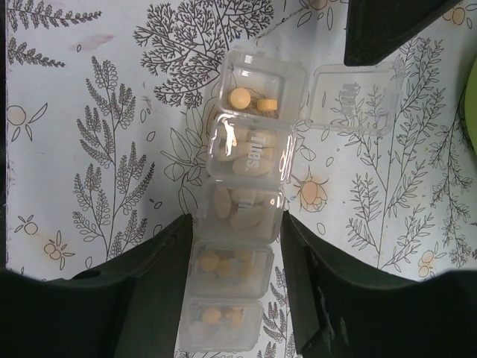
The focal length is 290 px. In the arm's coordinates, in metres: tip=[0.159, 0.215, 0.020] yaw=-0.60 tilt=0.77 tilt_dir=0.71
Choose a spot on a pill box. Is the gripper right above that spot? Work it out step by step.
Pill box: pixel (238, 212)
Going straight down, the gripper lands at: (236, 219)
Error right in the image: about -0.001 m
Error up in the image: about 0.005 m
Image right, in the arm's axes = (cos(yaw), sin(yaw)) = (cos(-0.60), sin(-0.60)) = (0.825, -0.565)
Image up, in the arm's axes = (-sin(yaw), cos(yaw)) = (0.565, 0.825)
Move = error right * image right + error up * image up = -0.001 * (0.825, -0.565) + 0.005 * (0.565, 0.825) = (0.002, 0.005) m
New position = tip + move = (0.159, 0.215) + (0.002, 0.005) = (0.161, 0.220) m
Length of the move = sqrt(0.002^2 + 0.005^2) = 0.005 m
Lined up (within 0.02 m)? 0.005 < 0.02, so yes
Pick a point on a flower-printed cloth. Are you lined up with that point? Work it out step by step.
Flower-printed cloth: pixel (97, 112)
Going straight down, the gripper lands at: (236, 219)
Error right in the image: about -0.065 m
Error up in the image: about 0.054 m
Image right, in the arm's axes = (cos(yaw), sin(yaw)) = (cos(-0.60), sin(-0.60)) = (0.825, -0.565)
Image up, in the arm's axes = (-sin(yaw), cos(yaw)) = (0.565, 0.825)
Move = error right * image right + error up * image up = -0.065 * (0.825, -0.565) + 0.054 * (0.565, 0.825) = (-0.023, 0.081) m
New position = tip + move = (0.159, 0.215) + (-0.023, 0.081) = (0.136, 0.296) m
Length of the move = sqrt((-0.023)^2 + 0.081^2) = 0.084 m
Lined up (within 0.02 m)? 0.084 >= 0.02, so no
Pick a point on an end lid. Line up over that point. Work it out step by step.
End lid: pixel (350, 97)
Going straight down, the gripper lands at: (236, 219)
Error right in the image: about 0.067 m
Error up in the image: about 0.064 m
Image right, in the arm's axes = (cos(yaw), sin(yaw)) = (cos(-0.60), sin(-0.60)) = (0.825, -0.565)
Image up, in the arm's axes = (-sin(yaw), cos(yaw)) = (0.565, 0.825)
Move = error right * image right + error up * image up = 0.067 * (0.825, -0.565) + 0.064 * (0.565, 0.825) = (0.091, 0.015) m
New position = tip + move = (0.159, 0.215) + (0.091, 0.015) = (0.250, 0.230) m
Length of the move = sqrt(0.091^2 + 0.015^2) = 0.092 m
Lined up before the move (within 0.02 m)? 0.092 >= 0.02, so no
